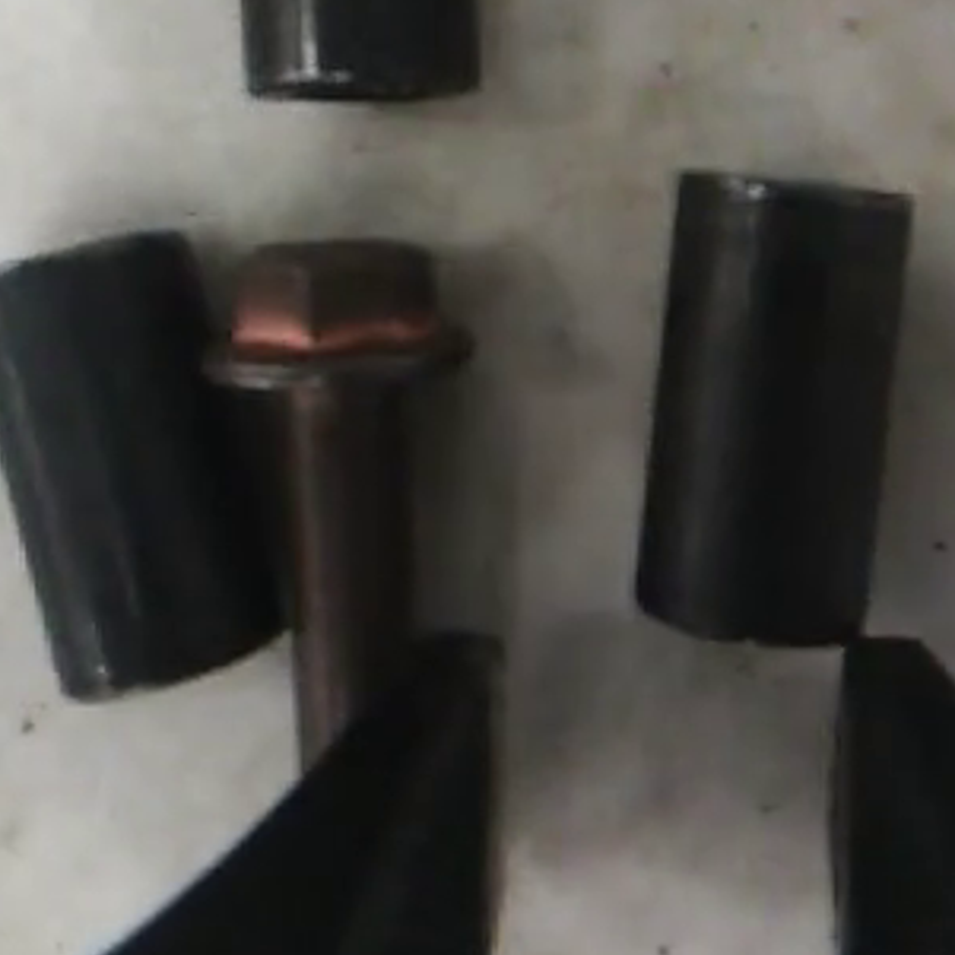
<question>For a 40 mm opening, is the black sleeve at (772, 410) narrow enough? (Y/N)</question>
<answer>Y</answer>
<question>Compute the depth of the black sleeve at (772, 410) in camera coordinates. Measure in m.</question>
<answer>0.112 m, roughly.</answer>
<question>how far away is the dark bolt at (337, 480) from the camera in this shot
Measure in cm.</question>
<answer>Close to 12.2 cm.</answer>
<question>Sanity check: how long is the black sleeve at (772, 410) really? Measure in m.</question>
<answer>About 0.033 m.</answer>
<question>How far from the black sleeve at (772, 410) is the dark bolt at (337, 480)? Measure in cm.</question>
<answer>That's roughly 3.5 cm.</answer>
